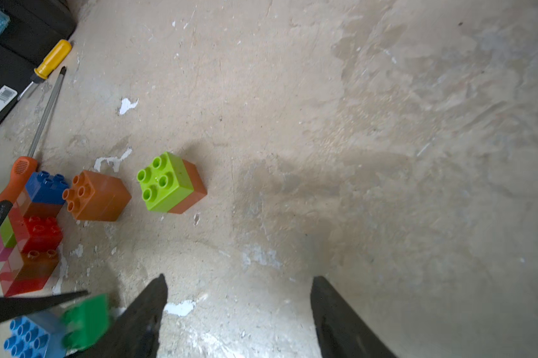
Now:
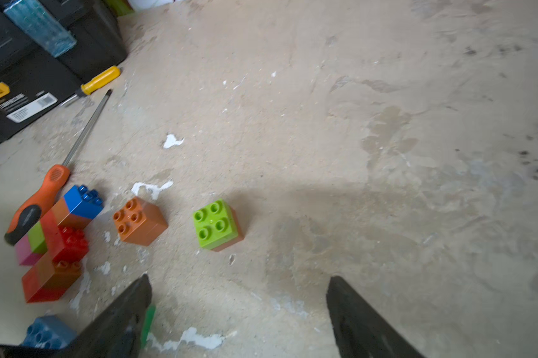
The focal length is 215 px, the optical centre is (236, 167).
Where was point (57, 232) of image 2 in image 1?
[23, 223]
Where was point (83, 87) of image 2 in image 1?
[37, 71]
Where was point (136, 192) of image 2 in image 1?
[98, 168]
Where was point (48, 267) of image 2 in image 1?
[18, 259]
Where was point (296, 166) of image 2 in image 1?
[257, 98]
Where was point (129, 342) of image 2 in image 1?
on the gripper
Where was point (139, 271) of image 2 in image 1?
[109, 248]
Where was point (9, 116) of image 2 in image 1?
out of view
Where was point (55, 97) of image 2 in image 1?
[13, 89]
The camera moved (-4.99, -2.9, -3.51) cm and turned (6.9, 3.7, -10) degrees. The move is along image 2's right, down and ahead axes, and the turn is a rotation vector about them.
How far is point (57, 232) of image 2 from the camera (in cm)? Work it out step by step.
In image 1: (23, 223)
Lens distortion: small
With the camera's turn undone = (23, 223) rotated by (-6.9, -3.7, 10) degrees = (-23, 213)
Parallax in x = -23 - 57 = -80 px
Pixels from centre = -23 - 236 = -259 px
Depth = (focal length * move right - pixels from centre * move ahead) / parallax = (215 * (-4.99) - (-259) * (-3.51)) / (-80) = (-1072.85 - 909.09) / (-80) = -1981.94 / (-80) = 24.8 cm
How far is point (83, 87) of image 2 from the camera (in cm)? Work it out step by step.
In image 1: (37, 71)
Lens distortion: small, but non-square pixels can throw off triangulation
Depth: about 39.1 cm
